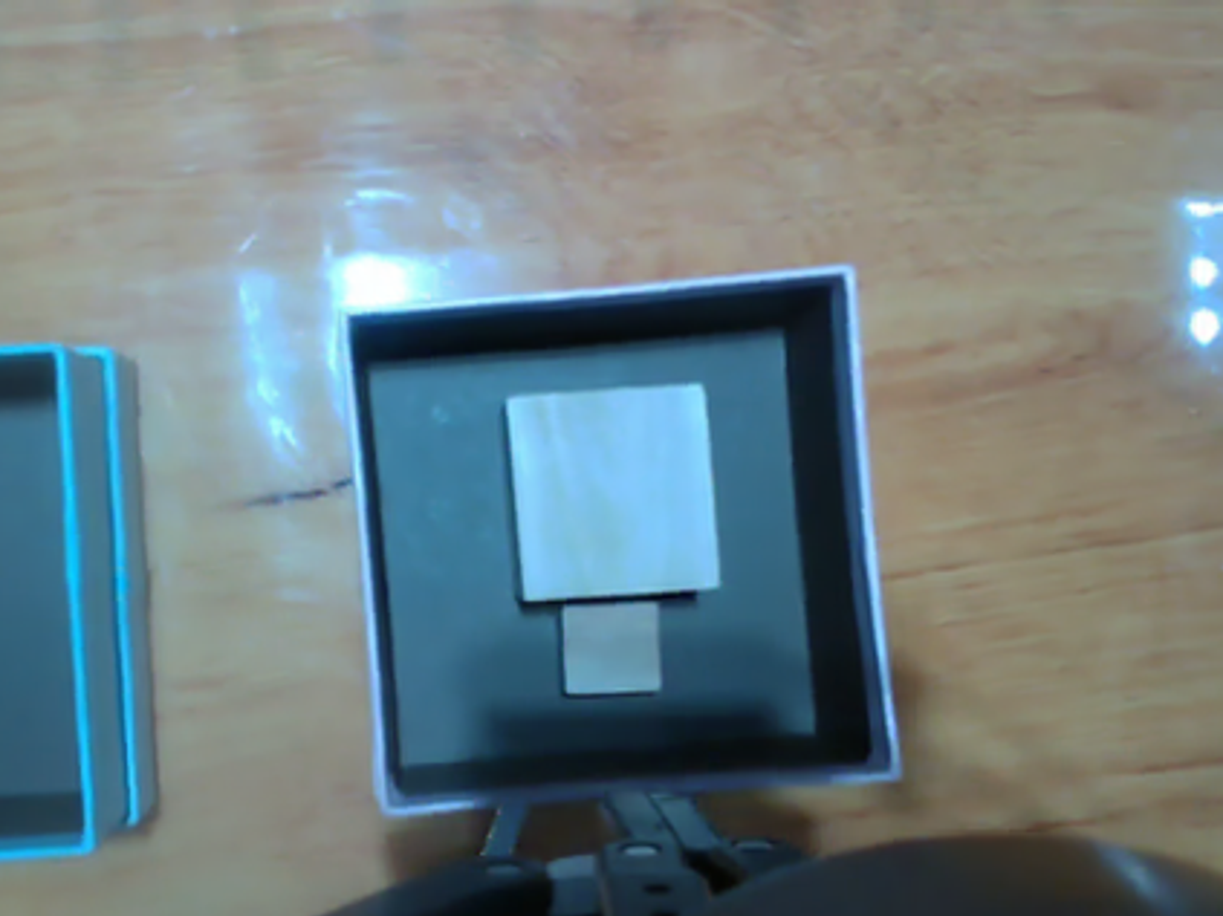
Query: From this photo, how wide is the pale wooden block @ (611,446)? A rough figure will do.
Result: 6 cm.
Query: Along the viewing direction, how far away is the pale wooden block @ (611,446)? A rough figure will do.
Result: 38 cm.
